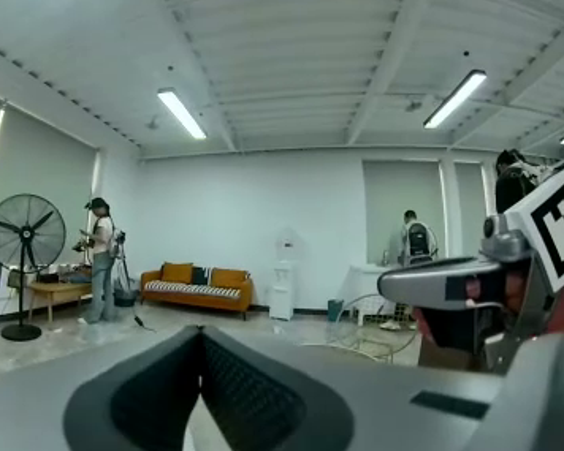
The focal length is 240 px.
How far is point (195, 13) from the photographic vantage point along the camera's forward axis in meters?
1.44

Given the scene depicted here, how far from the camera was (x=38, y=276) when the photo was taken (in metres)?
1.79

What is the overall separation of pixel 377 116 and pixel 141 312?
442.3 centimetres

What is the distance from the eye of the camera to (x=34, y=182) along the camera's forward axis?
1870mm

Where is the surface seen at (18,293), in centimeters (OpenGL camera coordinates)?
(-280.5, -86.8, -154.9)

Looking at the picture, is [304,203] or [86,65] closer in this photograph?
[86,65]

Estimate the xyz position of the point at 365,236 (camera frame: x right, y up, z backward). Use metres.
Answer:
(1.352, -0.182, -4.087)

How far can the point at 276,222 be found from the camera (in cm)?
403.9

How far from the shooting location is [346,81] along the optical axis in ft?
8.51

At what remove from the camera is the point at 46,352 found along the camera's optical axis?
1246mm

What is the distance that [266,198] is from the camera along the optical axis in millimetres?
4063

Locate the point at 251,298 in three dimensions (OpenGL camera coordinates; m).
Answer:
(-0.464, -1.201, -3.905)

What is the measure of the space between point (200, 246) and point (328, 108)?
115.48 inches

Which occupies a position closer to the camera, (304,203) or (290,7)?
(290,7)

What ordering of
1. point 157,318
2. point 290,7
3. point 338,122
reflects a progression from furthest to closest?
point 338,122, point 157,318, point 290,7

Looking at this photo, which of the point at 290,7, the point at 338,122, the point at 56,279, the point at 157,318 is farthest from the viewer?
the point at 338,122

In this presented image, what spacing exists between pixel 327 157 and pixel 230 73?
7.563 ft

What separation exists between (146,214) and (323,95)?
3.55 metres

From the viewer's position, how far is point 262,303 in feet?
12.87

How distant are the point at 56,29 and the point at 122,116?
176.8cm

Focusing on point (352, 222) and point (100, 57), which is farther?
point (352, 222)

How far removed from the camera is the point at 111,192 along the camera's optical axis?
3.25m

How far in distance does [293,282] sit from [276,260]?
0.45 meters
